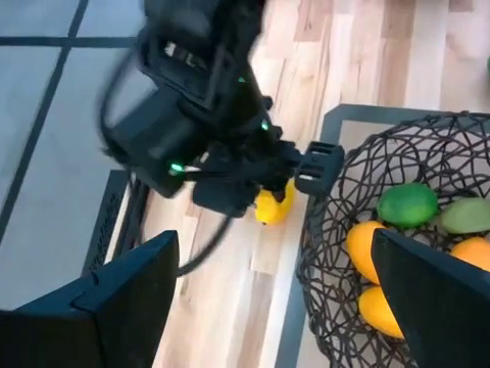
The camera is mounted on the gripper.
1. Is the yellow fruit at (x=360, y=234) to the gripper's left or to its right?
I'd say right.
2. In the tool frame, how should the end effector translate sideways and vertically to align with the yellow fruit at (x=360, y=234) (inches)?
Move the gripper 4.7 in to the right and 4.8 in down.
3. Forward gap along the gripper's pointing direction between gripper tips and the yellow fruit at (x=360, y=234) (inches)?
That'd be 9.2 in.
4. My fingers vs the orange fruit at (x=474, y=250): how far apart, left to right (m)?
About 0.226 m to the right.
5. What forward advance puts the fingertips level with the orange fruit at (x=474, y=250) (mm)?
201 mm forward.
